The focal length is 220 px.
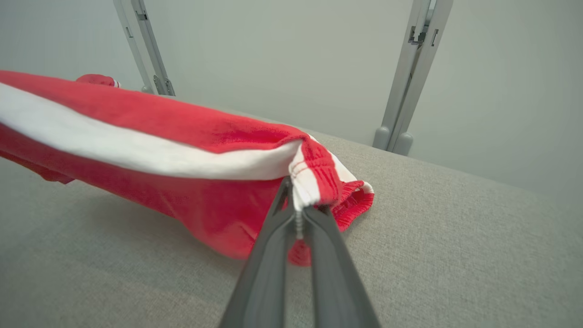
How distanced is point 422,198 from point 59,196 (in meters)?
0.455

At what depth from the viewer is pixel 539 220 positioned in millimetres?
249

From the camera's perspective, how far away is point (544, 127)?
1.591 ft

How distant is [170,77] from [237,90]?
15.72 inches

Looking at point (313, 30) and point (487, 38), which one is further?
point (313, 30)

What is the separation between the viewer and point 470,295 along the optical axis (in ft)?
0.600

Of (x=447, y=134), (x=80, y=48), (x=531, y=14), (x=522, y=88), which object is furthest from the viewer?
(x=80, y=48)

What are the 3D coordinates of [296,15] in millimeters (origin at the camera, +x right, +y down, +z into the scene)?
(14, -414, 619)

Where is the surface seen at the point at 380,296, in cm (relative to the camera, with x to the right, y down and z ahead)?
(7.3, 11.0, 18.2)

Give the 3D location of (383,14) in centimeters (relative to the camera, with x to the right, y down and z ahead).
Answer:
(21.9, -35.6, 52.6)

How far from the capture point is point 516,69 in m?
0.458

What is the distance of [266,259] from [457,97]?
2.178ft

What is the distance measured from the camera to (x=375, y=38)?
562 mm

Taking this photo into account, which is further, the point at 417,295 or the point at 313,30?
the point at 313,30

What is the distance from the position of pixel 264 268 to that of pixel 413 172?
315 mm

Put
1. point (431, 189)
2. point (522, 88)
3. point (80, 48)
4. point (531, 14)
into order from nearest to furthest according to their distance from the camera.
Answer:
point (431, 189) → point (531, 14) → point (522, 88) → point (80, 48)

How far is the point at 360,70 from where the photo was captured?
62.4 centimetres

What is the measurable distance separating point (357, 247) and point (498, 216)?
183 millimetres

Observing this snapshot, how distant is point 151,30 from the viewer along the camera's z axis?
3.001 feet

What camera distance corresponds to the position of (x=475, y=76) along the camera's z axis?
0.502 m

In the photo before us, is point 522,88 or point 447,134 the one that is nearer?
point 522,88

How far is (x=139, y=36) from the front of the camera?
2.863ft

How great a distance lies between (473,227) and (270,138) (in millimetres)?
258
